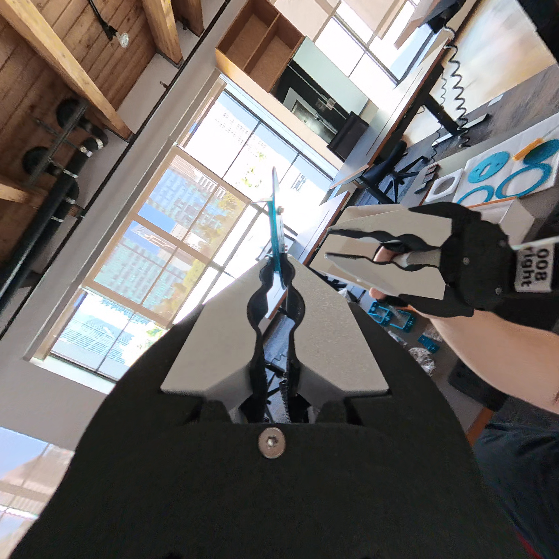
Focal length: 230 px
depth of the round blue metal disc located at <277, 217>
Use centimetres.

It's roughly 12 centimetres from the lens.

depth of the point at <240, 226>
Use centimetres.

It's roughly 392 centimetres from the lens.

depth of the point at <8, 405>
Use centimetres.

It's roughly 319 centimetres from the lens.

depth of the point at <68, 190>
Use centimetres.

It's roughly 247 centimetres from the lens.

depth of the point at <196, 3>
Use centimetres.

It's roughly 279 centimetres from the lens.

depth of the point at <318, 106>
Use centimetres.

It's roughly 342 centimetres from the lens.

